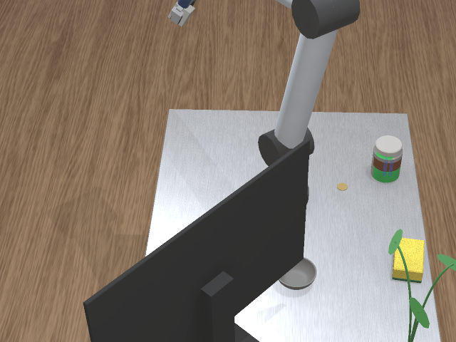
**Question:** The sponge near (412, 260) is how far from the camera?
A) 131 cm
B) 269 cm
C) 91 cm
D) 188 cm
**Answer:** D)

**Question:** The jar near (387, 159) is how far from the camera?
A) 288 cm
B) 405 cm
C) 205 cm
D) 146 cm
**Answer:** C)

**Question:** I need to know if the surface at (147, 257) is closer than 100 cm to the camera.
A) Yes
B) No
**Answer:** B)

**Question:** Range to the bowl near (300, 276)?
A) 189 cm
B) 94 cm
**Answer:** A)

**Question:** does the surface at (329, 100) sit further than 800 cm away from the lens
A) Yes
B) No
**Answer:** B)

**Question:** What is the distance between the camera and the surface at (253, 277)?
A) 235 cm
B) 164 cm
**Answer:** B)

**Question:** Can you tell how far the surface at (347, 137) is from the camera?
A) 142 cm
B) 223 cm
C) 349 cm
D) 91 cm
**Answer:** B)

